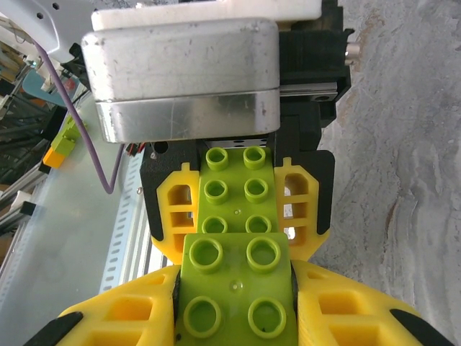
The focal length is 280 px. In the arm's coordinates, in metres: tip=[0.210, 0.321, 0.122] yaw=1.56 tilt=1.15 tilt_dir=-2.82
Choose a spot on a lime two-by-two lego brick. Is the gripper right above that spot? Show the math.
Lime two-by-two lego brick: pixel (234, 289)
Where the gripper would land: (234, 279)
Error right in the image ≈ 0.009 m
Error up in the image ≈ -0.007 m
Image right, in the arm's axes = (cos(yaw), sin(yaw)) = (cos(1.56), sin(1.56)) = (0.011, 1.000)
Image up, in the arm's axes = (-sin(yaw), cos(yaw)) = (-1.000, 0.011)
Move = error right × image right + error up × image up = 0.009 × (0.011, 1.000) + (-0.007) × (-1.000, 0.011) = (0.007, 0.009) m
Goal = tip + move = (0.210, 0.321) + (0.007, 0.009) = (0.217, 0.330) m
Distance to move = √(0.007² + 0.009²) = 0.011 m
Lined up (within 0.02 m)? 0.011 < 0.02, so yes
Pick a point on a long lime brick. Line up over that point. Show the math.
Long lime brick: pixel (232, 190)
Where the gripper would land: (234, 279)
Error right in the image ≈ 0.001 m
Error up in the image ≈ 0.034 m
Image right, in the arm's axes = (cos(yaw), sin(yaw)) = (cos(1.56), sin(1.56)) = (0.011, 1.000)
Image up, in the arm's axes = (-sin(yaw), cos(yaw)) = (-1.000, 0.011)
Move = error right × image right + error up × image up = 0.001 × (0.011, 1.000) + 0.034 × (-1.000, 0.011) = (-0.034, 0.001) m
Goal = tip + move = (0.210, 0.321) + (-0.034, 0.001) = (0.176, 0.322) m
Distance to move = √((-0.034)² + 0.001²) = 0.034 m
Lined up to begin with (within 0.02 m)? 0.034 ≥ 0.02, so no
